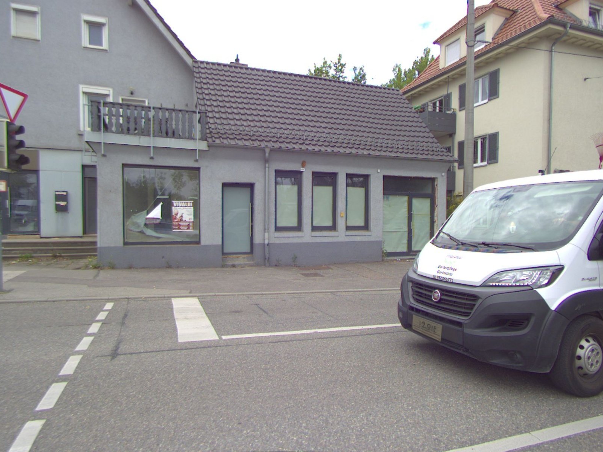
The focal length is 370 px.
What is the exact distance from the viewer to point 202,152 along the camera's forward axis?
1067 centimetres

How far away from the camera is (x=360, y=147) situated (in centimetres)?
1259

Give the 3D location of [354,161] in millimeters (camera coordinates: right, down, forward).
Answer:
(1782, -2091, 12640)

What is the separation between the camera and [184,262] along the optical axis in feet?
34.7

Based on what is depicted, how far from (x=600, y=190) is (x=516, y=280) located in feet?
6.26

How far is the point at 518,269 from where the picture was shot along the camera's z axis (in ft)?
12.1

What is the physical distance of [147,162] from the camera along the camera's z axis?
10.3 metres

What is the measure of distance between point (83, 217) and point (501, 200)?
13.6 m

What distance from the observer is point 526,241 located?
382cm

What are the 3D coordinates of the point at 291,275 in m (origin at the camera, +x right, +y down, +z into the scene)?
(-0.26, 1.22, 9.46)

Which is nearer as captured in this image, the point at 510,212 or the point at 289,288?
the point at 510,212

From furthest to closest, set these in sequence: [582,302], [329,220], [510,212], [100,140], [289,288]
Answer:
1. [329,220]
2. [100,140]
3. [289,288]
4. [510,212]
5. [582,302]

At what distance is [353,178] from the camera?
12906mm

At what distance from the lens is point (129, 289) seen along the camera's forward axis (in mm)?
7044

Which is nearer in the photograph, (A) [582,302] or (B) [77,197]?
(A) [582,302]

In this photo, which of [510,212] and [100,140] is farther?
[100,140]

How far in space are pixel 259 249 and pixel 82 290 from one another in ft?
18.1

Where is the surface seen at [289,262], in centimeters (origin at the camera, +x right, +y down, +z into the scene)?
(-39, 111, 1179)

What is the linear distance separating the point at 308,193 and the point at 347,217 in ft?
5.59

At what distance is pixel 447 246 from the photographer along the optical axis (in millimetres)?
4367

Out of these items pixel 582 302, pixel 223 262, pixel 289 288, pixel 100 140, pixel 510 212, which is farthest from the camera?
pixel 223 262

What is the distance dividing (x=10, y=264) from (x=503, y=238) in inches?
428

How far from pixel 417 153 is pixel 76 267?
11.2m
